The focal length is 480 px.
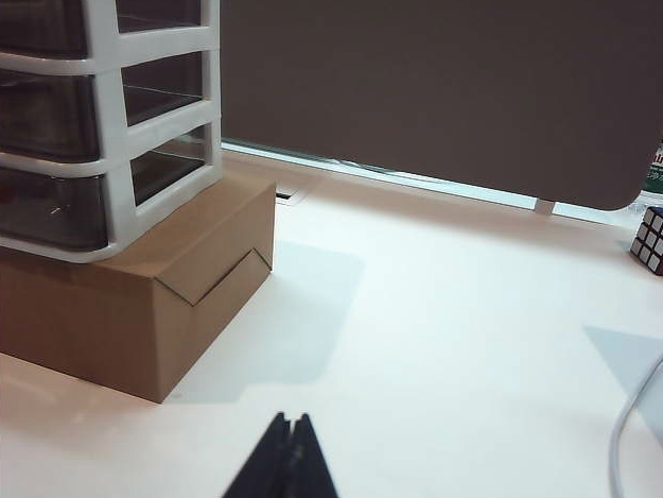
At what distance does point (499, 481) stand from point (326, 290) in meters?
0.207

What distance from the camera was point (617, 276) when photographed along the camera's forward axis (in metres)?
0.512

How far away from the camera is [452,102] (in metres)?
0.609

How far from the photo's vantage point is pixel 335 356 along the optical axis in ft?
1.175

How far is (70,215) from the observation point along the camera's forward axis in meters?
0.258

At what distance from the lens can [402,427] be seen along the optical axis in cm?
30.6

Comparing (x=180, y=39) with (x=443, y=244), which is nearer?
(x=180, y=39)

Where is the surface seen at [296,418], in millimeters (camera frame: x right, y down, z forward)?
(-22, 106, 303)

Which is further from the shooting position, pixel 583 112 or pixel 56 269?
pixel 583 112

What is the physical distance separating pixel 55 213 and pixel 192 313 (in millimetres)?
98

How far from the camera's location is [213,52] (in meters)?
0.339

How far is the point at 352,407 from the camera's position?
316 millimetres

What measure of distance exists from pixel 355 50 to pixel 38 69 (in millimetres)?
458

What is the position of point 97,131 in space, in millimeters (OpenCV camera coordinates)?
(-117, -59, 244)

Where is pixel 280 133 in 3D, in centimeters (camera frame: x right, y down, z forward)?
(-7.3, -16.7, 69.5)

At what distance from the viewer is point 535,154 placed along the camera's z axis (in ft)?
2.007

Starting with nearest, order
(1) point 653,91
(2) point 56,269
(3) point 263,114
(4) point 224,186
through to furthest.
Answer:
(2) point 56,269
(4) point 224,186
(1) point 653,91
(3) point 263,114

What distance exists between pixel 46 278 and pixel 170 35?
15.9 centimetres

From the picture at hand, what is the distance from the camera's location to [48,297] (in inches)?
11.42

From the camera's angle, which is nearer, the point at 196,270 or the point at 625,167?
the point at 196,270

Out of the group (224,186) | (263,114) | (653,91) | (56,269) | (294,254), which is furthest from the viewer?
(263,114)

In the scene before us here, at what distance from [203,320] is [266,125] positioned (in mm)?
430

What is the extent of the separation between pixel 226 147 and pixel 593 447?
61.8 centimetres
